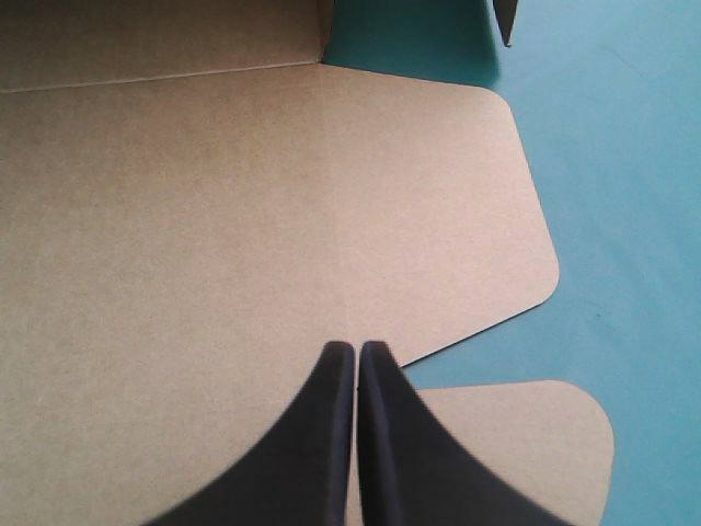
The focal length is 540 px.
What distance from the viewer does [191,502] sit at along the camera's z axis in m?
0.063

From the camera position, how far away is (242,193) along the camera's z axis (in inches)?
10.37

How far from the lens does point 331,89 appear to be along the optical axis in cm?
29.2

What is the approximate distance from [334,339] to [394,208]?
0.070 m

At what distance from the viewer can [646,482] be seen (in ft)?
0.688

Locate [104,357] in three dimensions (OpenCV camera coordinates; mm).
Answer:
(-102, 50, 228)

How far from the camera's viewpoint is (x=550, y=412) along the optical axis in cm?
22.1

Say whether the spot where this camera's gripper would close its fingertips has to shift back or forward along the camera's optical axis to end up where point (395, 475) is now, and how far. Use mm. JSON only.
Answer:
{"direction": "back", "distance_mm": 52}

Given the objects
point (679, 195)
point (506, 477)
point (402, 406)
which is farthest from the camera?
point (679, 195)

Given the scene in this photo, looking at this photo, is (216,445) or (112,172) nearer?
(216,445)

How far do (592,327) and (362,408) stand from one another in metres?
0.172

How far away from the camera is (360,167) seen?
0.270 metres

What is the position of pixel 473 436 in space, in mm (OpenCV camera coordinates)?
(50, 79, 217)

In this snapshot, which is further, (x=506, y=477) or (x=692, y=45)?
(x=692, y=45)

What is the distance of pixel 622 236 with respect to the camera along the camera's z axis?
255 millimetres

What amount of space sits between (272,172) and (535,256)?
0.132m

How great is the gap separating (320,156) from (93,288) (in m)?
0.122

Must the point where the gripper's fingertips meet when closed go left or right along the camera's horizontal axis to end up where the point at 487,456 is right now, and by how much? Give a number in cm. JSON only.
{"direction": "right", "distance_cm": 5.3}

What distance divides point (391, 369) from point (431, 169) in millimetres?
180

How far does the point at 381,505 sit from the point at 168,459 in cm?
17.3

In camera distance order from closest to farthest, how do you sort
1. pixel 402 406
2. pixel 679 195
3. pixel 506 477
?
pixel 402 406
pixel 506 477
pixel 679 195

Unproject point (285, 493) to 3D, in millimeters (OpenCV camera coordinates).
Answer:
(-8, 31, 65)

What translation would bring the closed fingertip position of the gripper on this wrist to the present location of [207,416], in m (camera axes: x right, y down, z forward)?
(-0.058, 0.040, 0.096)

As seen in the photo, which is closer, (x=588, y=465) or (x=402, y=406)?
(x=402, y=406)

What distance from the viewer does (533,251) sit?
9.90 inches

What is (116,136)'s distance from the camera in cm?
27.8

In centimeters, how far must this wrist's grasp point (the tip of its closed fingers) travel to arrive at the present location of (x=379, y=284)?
12.2
